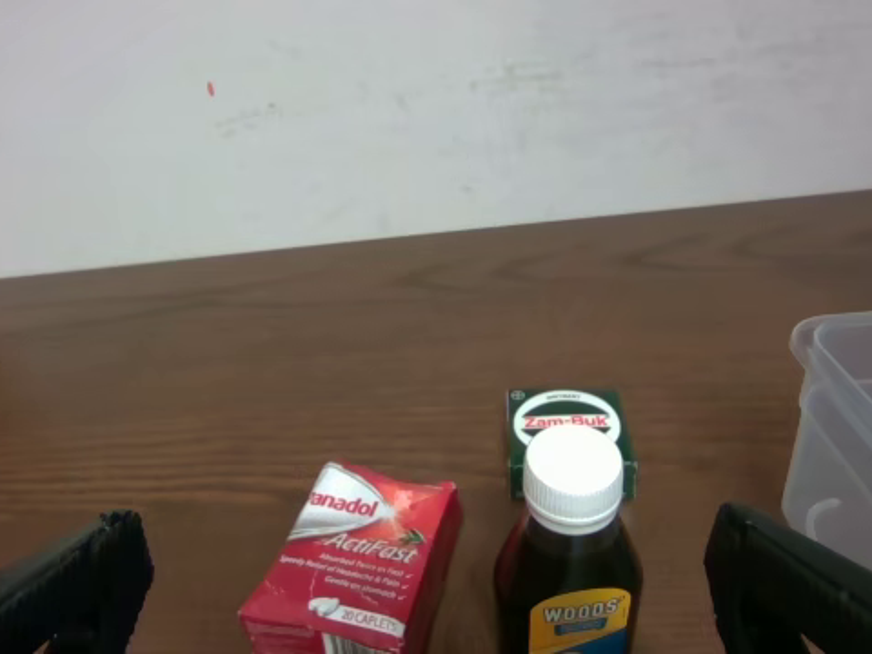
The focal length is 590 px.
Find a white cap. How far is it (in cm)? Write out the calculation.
Location: (573, 475)
Opposite edges: (573, 426), (573, 535)
Apparent span = 535 - 426 = 109 px
True span ≈ 3.4 cm
Distance from the camera = focal length × true span / apparent span = 590 × 3.4 / 109 = 18.4 cm
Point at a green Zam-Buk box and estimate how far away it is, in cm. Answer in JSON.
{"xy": [540, 409], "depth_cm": 32.8}
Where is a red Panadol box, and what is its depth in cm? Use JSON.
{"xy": [346, 598], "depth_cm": 23.5}
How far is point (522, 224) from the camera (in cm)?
60.8
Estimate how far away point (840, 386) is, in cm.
21.5
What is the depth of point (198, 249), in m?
0.63
